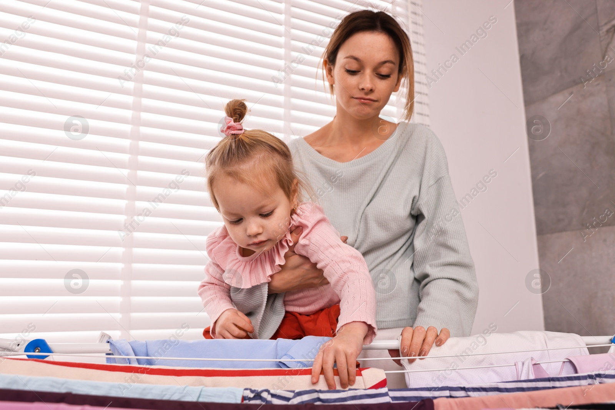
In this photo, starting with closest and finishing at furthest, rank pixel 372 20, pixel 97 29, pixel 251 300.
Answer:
pixel 251 300 → pixel 372 20 → pixel 97 29

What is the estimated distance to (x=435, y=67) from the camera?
1.93 metres

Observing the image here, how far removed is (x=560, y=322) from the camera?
6.23ft

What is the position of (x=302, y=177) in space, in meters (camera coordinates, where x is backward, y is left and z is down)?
(-1.07, 0.01, -0.06)

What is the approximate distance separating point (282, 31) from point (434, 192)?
3.16 feet

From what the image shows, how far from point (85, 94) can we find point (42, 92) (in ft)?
0.37

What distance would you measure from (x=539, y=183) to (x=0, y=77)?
200 cm

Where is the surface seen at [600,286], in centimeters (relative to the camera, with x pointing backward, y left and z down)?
(-171, -107, 30)

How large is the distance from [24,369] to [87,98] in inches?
39.0

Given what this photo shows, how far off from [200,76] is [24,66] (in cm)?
51

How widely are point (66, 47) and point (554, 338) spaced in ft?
4.73

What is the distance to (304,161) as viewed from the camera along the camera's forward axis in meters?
1.22

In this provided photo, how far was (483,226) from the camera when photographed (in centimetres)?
193

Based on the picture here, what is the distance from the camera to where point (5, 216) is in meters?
1.24

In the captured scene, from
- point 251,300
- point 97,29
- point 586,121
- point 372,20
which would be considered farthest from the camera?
point 586,121

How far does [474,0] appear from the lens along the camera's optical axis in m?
2.06

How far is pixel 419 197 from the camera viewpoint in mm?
1110

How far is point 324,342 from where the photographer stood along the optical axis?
727 mm

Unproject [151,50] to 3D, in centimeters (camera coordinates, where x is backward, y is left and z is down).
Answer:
(-150, 50, -50)

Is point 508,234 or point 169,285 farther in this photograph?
point 508,234

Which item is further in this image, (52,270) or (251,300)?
(52,270)

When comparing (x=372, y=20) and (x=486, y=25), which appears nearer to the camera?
(x=372, y=20)

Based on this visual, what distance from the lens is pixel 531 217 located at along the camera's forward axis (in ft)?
6.66
